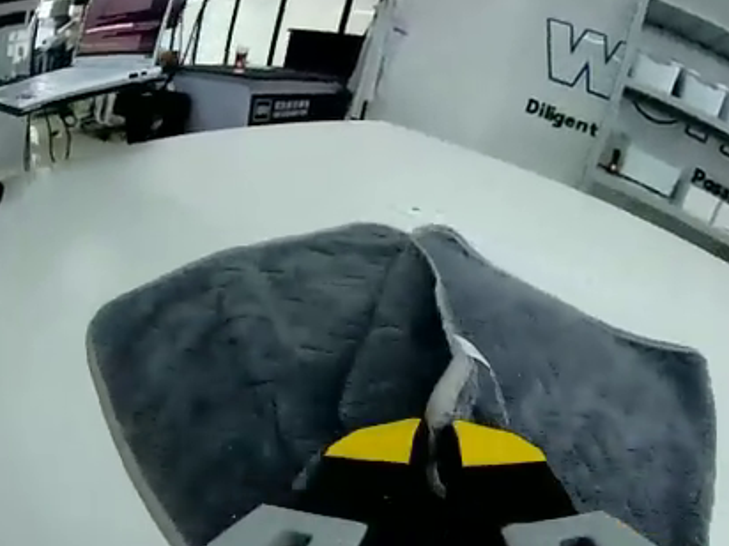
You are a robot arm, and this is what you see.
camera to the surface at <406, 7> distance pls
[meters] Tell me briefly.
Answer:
Close to 2.28 m.
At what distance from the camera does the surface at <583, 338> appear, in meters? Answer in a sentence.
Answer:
I'd estimate 0.27 m.
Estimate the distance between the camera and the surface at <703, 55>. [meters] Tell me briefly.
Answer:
About 1.37 m from the camera.
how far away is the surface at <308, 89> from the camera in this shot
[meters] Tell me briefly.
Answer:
Around 2.35 m.
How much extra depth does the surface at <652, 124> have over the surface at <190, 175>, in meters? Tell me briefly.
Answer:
Roughly 1.33 m farther from the camera.
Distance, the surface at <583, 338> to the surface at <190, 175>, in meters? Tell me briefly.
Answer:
Roughly 0.50 m in a straight line.
